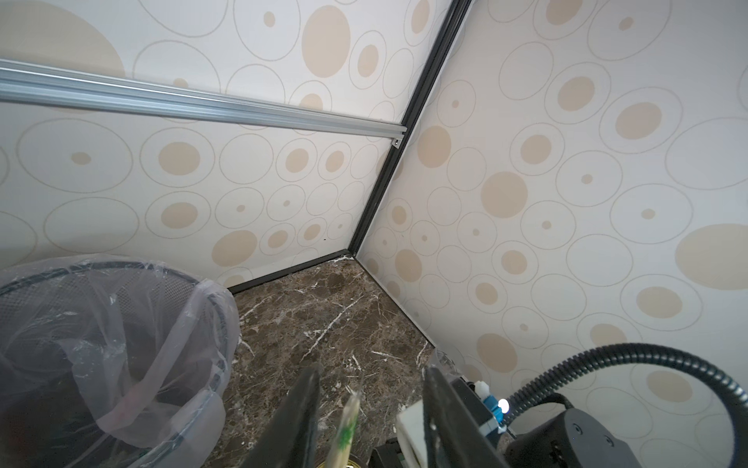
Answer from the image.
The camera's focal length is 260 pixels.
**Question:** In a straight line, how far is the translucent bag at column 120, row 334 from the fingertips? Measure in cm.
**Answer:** 42.5

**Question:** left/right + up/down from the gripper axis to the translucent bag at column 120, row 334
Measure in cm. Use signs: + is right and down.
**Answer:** -33.3, 18.1

